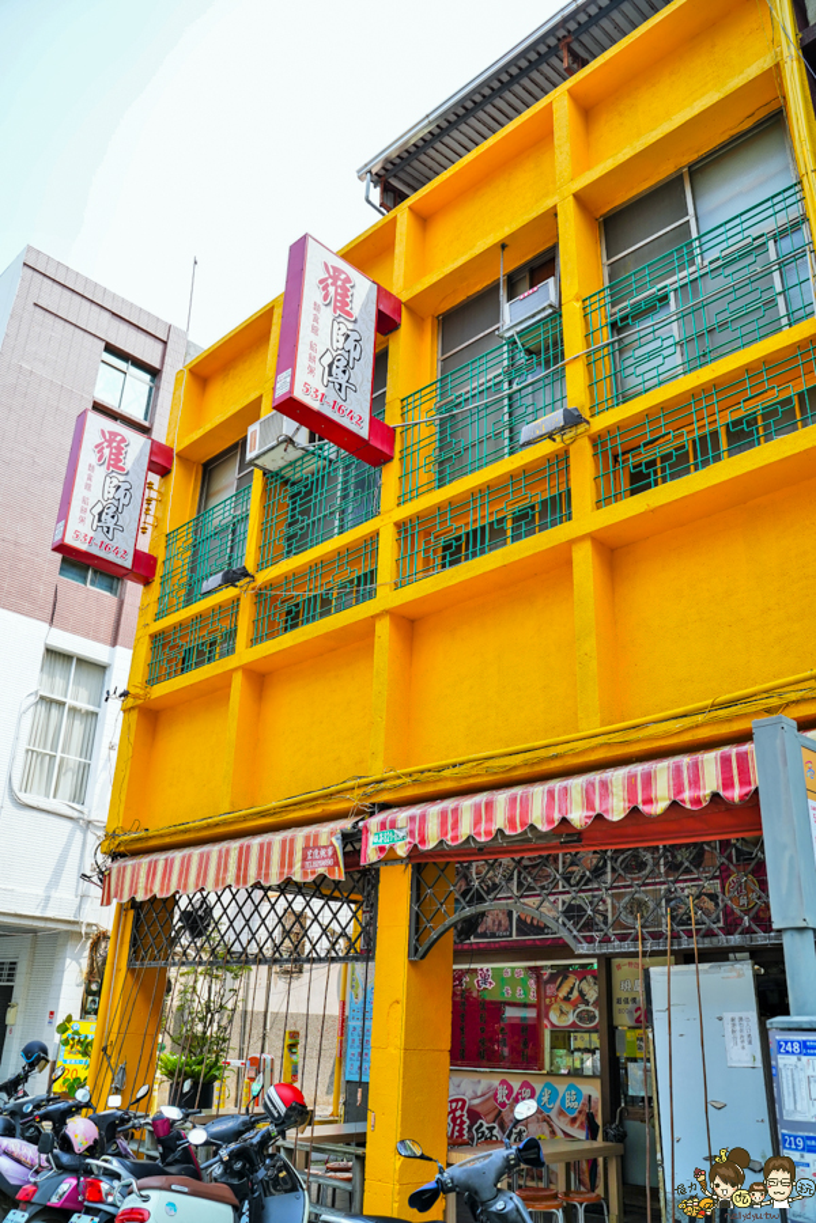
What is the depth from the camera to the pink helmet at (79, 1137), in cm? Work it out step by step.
Edge pixels: (68, 1118), (87, 1150)
True size parallel to the image plane ≈ 27.5 cm
Size in pixels = √((87 − 68)² + (1150 − 1118)²) = 37 px
Focal length ≈ 930 px
Depth = focal length × true size / size in pixels = 930 × 27.5 / 37 = 691.2 cm
